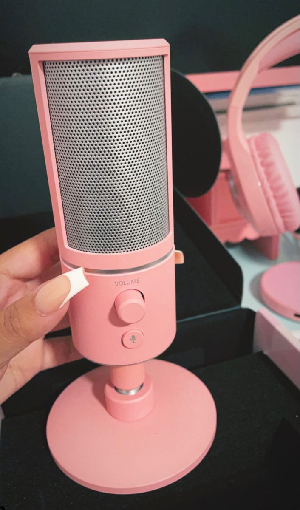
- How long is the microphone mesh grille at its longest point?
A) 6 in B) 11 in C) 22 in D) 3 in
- D)
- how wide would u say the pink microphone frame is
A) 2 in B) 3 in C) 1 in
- A)
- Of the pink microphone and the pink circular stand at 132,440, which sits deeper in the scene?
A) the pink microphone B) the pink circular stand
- B)
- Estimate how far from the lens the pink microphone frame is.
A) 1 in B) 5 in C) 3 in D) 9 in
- D)
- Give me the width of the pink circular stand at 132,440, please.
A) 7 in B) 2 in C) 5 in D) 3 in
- D)
